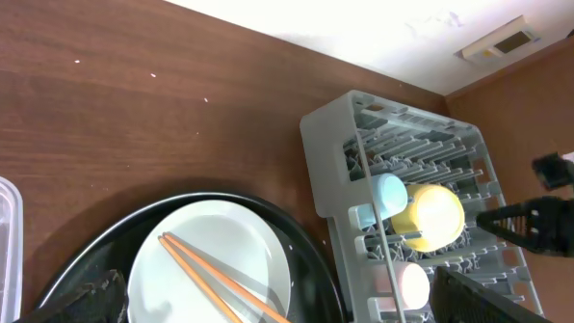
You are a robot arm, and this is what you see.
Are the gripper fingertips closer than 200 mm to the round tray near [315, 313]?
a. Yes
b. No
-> b
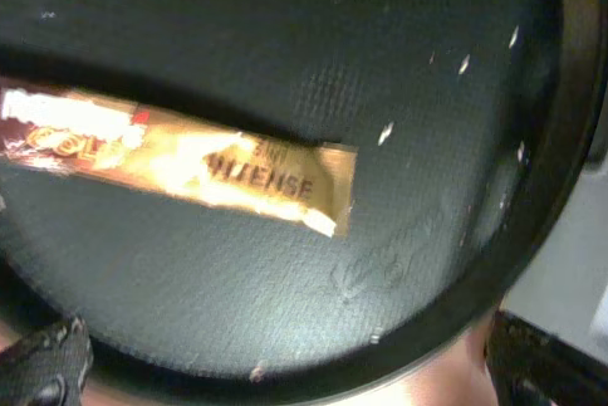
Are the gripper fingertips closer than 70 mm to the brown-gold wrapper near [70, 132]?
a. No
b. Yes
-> a
